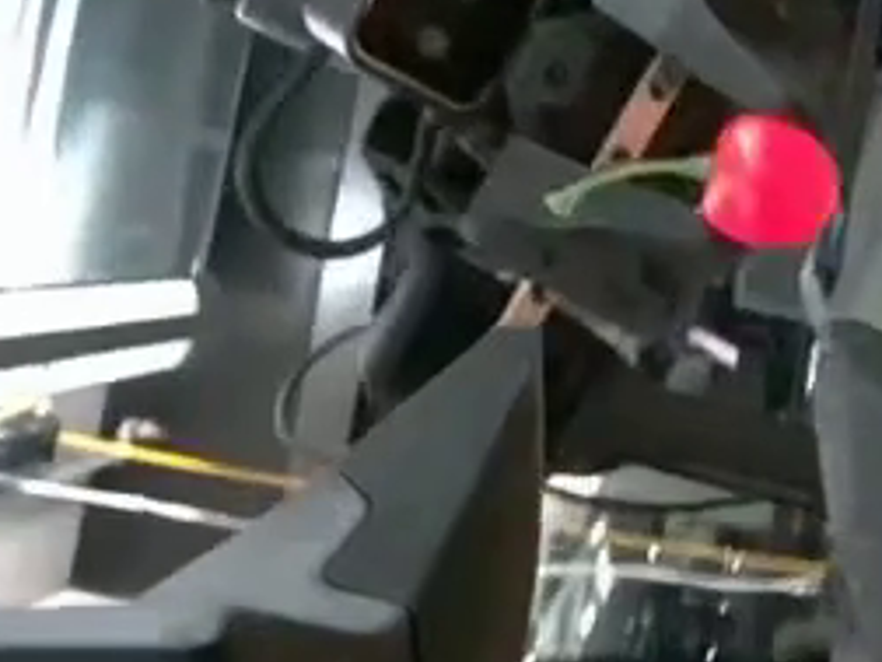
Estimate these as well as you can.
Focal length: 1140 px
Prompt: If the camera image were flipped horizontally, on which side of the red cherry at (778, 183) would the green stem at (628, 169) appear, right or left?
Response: right

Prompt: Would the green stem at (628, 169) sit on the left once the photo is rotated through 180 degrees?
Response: yes

